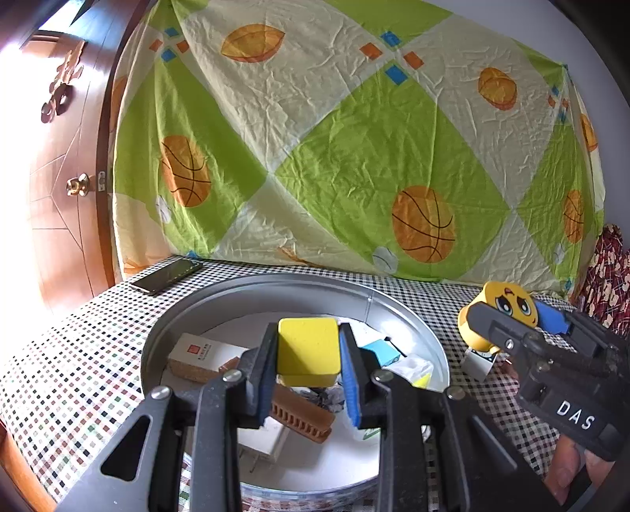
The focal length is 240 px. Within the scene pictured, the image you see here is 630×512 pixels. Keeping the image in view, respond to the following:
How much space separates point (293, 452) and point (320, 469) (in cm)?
2.5

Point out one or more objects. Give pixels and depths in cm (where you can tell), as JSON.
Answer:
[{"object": "small white box", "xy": [478, 360], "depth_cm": 21.9}, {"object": "clear wrapper", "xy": [414, 368]}, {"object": "round metal tray", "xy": [252, 291], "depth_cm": 30.7}, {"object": "dark phone", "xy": [167, 275], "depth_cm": 41.5}, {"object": "white-and-cork box", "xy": [198, 354], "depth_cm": 19.5}, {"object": "yellow block", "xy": [308, 351], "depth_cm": 10.3}]

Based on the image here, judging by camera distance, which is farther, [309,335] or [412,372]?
[412,372]

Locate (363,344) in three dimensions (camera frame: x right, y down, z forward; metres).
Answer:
(0.068, 0.091, 0.279)

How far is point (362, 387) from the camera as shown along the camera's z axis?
0.07 m

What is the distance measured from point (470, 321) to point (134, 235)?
67.3 centimetres

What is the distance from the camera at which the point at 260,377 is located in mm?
77

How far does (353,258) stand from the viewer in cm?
50.8

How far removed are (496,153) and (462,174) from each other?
120 millimetres

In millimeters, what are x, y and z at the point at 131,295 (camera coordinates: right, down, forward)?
(-310, 47, 339)

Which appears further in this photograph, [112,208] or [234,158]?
[112,208]

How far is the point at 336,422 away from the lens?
172 mm

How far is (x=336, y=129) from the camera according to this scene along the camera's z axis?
390mm

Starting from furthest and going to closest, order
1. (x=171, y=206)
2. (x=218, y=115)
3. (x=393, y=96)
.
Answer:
(x=171, y=206), (x=218, y=115), (x=393, y=96)

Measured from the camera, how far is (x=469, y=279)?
48.1 centimetres

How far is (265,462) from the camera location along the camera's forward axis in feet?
0.43

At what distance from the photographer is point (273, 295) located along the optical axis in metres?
0.32

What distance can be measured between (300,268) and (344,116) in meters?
0.33
